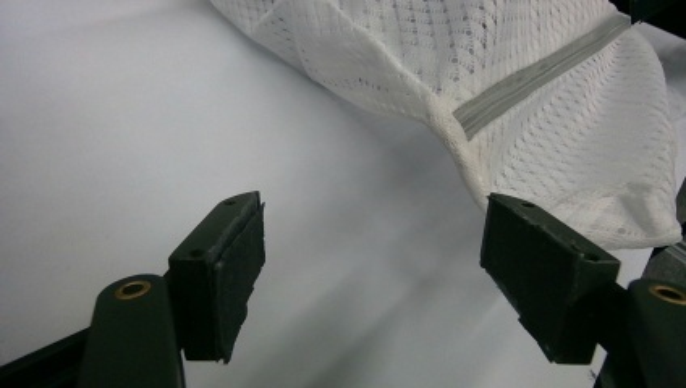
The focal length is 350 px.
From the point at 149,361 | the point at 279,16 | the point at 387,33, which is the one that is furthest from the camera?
the point at 279,16

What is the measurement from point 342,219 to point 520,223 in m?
0.087

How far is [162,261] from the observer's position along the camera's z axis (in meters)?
0.135

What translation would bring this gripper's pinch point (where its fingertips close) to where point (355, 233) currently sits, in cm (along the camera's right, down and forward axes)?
(-0.4, 1.0, 4.3)

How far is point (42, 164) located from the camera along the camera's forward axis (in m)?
0.154

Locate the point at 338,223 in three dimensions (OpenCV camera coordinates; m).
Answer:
(-0.002, 0.013, 0.158)

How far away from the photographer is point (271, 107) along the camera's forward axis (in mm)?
198

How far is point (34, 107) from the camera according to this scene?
0.173 m

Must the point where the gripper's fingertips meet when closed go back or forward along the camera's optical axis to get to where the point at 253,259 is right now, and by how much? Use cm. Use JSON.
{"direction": "back", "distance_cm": 2.4}

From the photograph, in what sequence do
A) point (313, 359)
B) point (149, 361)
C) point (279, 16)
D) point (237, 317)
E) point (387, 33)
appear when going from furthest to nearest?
point (279, 16) → point (387, 33) → point (313, 359) → point (237, 317) → point (149, 361)

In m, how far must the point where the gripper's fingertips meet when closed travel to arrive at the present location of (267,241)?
0.055

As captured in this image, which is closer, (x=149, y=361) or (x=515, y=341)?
(x=149, y=361)

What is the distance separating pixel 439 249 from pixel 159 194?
126 millimetres

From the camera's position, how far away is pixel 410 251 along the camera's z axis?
154 mm

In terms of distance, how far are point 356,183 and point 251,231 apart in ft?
0.300

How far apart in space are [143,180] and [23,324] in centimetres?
6.6

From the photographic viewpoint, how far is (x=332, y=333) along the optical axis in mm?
128

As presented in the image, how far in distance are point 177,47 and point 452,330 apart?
0.733 feet

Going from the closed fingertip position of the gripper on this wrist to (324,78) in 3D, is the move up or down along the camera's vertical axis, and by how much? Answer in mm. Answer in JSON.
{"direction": "up", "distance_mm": 73}

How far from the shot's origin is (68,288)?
0.124m

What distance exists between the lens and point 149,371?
0.046 metres

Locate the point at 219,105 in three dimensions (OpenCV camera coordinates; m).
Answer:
(-0.068, -0.049, 0.194)

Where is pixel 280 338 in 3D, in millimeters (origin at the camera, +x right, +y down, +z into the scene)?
(-22, 51, 125)

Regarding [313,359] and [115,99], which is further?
[115,99]

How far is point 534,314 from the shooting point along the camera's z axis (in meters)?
0.079

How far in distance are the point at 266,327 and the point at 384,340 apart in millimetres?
43
